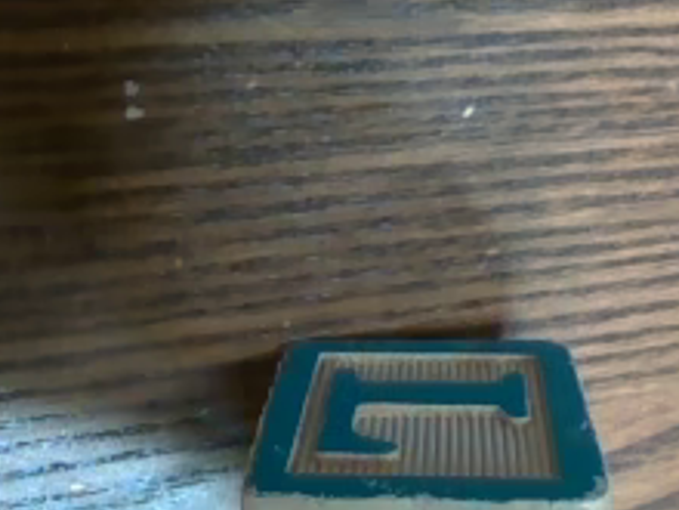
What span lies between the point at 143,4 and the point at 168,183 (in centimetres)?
1.7

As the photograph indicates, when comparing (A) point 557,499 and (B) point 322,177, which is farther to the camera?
(B) point 322,177

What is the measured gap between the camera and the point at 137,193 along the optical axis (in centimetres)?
9.7

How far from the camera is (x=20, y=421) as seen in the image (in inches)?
4.08

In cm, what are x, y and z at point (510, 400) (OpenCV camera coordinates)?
(1.6, 1.3, 9.3)

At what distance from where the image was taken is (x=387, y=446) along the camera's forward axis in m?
0.09

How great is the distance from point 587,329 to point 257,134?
47 millimetres

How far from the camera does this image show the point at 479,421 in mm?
90

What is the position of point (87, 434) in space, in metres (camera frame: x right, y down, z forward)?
(-0.026, 0.019, 0.106)

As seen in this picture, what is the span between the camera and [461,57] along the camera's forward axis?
100 mm

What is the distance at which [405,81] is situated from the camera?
0.10m

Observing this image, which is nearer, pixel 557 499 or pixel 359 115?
pixel 557 499

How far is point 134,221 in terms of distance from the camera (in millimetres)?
98

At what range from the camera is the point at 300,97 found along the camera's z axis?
0.10 meters

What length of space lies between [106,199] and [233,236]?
1.3 cm

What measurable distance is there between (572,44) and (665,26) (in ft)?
0.04

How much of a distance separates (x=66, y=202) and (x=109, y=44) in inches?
0.61

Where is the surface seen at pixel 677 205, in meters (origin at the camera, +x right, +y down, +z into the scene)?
(0.039, -0.006, 0.114)

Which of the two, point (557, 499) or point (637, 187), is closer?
point (557, 499)

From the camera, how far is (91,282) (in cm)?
9.9

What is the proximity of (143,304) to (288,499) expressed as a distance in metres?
0.03
